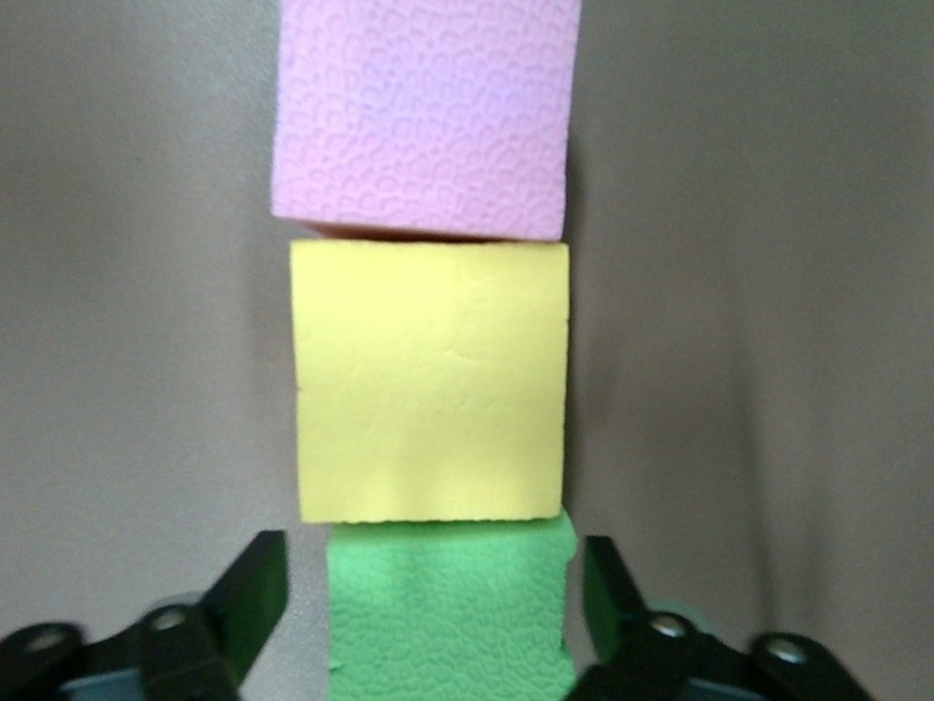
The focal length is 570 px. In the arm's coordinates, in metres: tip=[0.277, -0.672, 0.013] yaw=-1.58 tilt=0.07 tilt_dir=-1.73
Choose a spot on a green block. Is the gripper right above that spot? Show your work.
Green block: pixel (445, 615)
Going straight down, the gripper lands at: (435, 570)
Offset right in the picture ≈ 0.002 m
Offset up in the picture ≈ 0.006 m (measured parallel to the ground, though from here the point appears below the landing spot)
Picture right, in the arm's axes = (cos(yaw), sin(yaw)) = (cos(-1.58), sin(-1.58)) = (-0.009, -1.000)
Picture up, in the arm's axes = (-sin(yaw), cos(yaw)) = (1.000, -0.009)
Move = offset right × picture right + offset up × picture up = 0.002 × (-0.009, -1.000) + 0.006 × (1.000, -0.009) = (0.006, -0.002) m
New position = tip + move = (0.277, -0.672) + (0.006, -0.002) = (0.283, -0.674) m
Length of the move = √(0.006² + (-0.002)²) = 0.006 m
Lined up (within 0.02 m)? 0.006 < 0.02, so yes
